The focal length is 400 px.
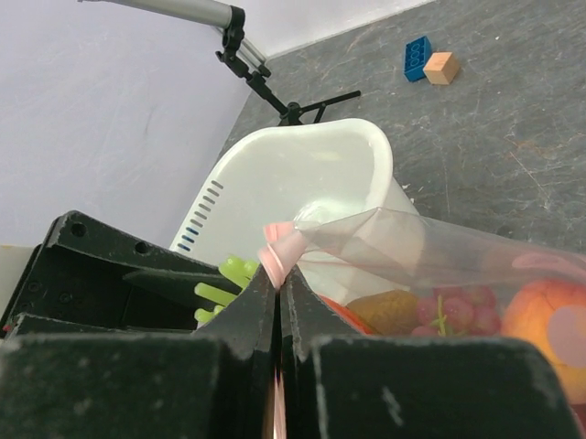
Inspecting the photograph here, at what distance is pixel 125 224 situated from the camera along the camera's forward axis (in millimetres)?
838

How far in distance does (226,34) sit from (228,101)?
44.5 cm

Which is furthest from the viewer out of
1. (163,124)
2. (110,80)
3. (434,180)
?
(163,124)

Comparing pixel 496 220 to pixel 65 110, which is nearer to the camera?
pixel 496 220

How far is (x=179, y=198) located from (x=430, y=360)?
928 mm

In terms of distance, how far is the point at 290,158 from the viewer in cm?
51.1

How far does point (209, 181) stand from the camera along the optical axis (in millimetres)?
524

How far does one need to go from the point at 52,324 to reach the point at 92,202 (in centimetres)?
69.1

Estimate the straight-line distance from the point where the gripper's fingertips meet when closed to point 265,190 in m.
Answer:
0.41

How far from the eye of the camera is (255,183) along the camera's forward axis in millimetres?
546

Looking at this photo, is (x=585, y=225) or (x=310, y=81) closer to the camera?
(x=585, y=225)

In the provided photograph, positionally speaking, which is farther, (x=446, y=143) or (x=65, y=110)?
(x=65, y=110)

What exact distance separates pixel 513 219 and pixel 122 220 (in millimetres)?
728

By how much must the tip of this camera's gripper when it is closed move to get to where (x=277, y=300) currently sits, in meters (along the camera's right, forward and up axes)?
(0.001, -0.042, -0.005)

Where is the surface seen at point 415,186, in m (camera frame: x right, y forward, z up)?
(0.151, 0.493, 0.041)

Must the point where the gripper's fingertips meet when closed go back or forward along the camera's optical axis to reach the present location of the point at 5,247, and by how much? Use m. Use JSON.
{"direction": "forward", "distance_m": 0.038}

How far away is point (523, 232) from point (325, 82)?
1.551 feet

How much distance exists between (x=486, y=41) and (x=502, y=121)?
14.6 cm

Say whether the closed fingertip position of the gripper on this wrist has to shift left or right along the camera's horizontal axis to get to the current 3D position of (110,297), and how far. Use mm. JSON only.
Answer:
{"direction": "left", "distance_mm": 88}

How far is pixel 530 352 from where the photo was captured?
34 millimetres

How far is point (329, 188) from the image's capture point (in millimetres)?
543

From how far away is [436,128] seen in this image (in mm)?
516

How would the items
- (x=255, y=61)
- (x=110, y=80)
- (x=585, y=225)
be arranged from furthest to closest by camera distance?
(x=110, y=80) → (x=255, y=61) → (x=585, y=225)

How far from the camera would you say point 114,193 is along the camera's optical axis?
81.7cm

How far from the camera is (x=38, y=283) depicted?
0.18 m

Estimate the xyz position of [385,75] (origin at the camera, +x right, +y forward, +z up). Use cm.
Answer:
(14.8, 63.5, 23.0)

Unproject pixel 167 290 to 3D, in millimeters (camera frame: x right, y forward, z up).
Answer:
(-66, 205, -37)
